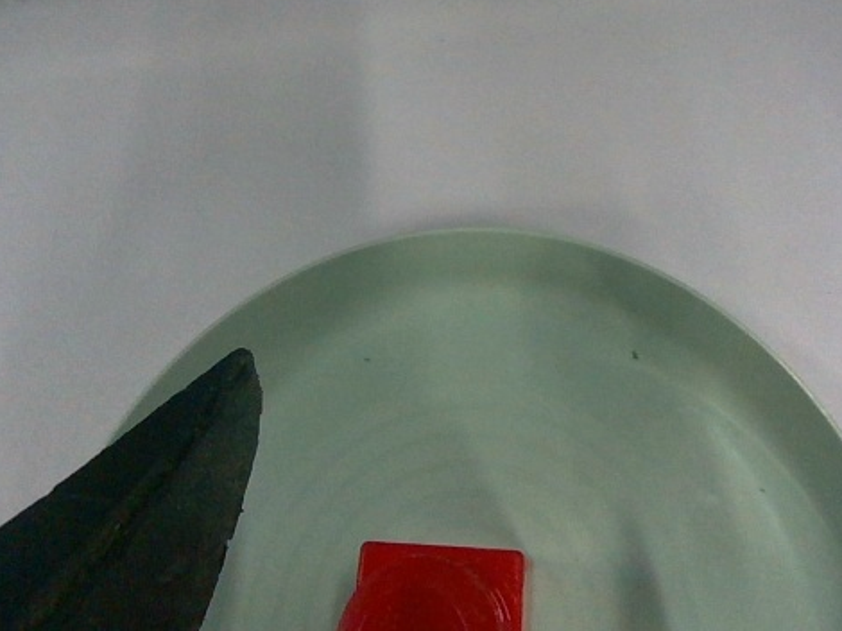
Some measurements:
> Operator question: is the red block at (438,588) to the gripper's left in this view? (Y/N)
Y
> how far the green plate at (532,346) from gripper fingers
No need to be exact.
3 inches
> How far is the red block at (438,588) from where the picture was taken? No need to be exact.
5 inches
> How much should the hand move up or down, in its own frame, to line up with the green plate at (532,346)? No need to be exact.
down by 2 inches
